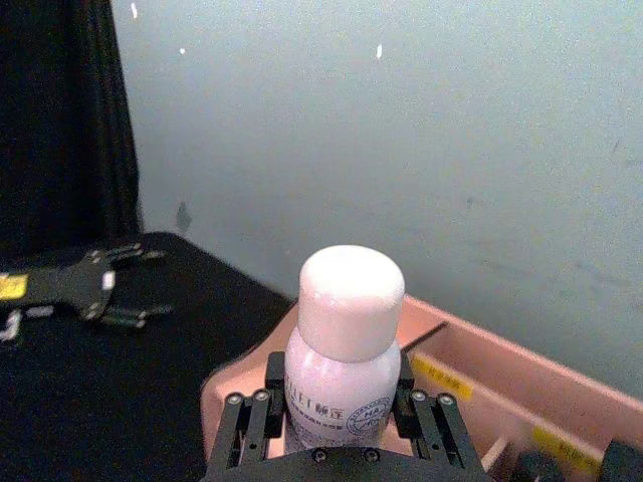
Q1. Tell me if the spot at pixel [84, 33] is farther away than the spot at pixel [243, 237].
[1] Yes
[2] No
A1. 1

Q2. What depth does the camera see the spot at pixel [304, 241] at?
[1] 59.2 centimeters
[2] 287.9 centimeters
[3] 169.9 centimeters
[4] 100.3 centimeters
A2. 1

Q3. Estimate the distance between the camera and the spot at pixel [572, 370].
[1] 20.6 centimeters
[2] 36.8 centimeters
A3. 2

